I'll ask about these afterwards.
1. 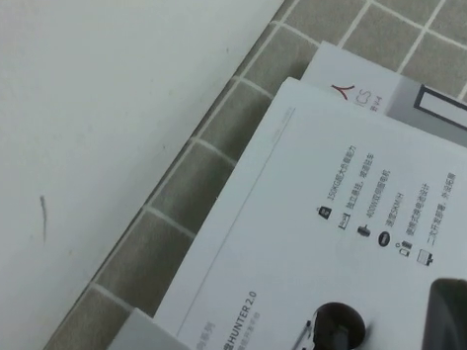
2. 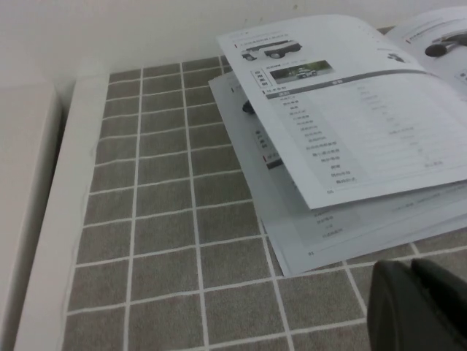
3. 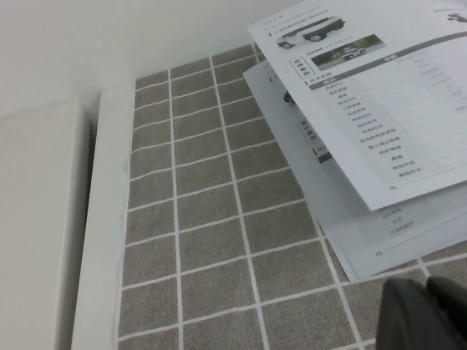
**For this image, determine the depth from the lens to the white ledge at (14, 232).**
approx. 400 millimeters

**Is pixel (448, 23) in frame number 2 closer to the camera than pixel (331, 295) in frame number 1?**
no

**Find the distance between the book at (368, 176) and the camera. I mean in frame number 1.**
approx. 348 millimeters

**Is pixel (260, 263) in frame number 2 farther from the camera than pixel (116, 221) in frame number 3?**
no

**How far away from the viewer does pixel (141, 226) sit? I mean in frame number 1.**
approx. 343 millimeters

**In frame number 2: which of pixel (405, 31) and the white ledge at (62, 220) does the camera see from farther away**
pixel (405, 31)

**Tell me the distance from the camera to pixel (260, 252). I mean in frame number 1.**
approx. 318 millimeters

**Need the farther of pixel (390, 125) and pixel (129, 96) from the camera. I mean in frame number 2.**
pixel (129, 96)

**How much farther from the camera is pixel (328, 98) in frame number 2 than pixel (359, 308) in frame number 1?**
70 millimeters

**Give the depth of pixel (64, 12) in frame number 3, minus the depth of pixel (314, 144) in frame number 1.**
129 millimeters

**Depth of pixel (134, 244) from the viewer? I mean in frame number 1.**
approx. 338 millimeters

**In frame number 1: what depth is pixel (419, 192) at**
approx. 343 millimeters

